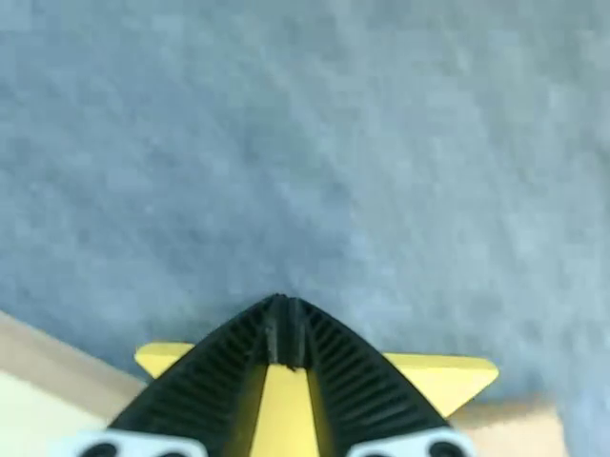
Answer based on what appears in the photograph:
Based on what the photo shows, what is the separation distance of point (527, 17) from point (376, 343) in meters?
0.087

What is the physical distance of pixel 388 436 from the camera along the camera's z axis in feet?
0.262

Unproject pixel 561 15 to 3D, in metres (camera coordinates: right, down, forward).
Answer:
(0.055, -0.048, 0.097)

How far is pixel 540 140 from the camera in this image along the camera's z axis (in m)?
0.103

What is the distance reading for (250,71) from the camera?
10.0cm

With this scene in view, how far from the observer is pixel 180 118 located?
10.3 centimetres

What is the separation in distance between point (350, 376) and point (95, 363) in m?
0.072

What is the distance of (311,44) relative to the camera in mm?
99

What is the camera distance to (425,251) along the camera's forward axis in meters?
0.110

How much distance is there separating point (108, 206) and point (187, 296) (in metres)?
0.030

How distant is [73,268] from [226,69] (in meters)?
0.064

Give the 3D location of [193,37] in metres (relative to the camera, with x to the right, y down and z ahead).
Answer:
(-0.028, -0.044, 0.099)

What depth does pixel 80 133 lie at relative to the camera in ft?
0.339

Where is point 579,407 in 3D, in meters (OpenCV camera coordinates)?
(0.073, 0.050, 0.120)

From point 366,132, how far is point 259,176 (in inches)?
1.10

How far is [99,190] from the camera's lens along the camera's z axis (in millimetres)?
107

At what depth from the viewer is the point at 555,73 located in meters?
0.099

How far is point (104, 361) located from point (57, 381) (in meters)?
0.013
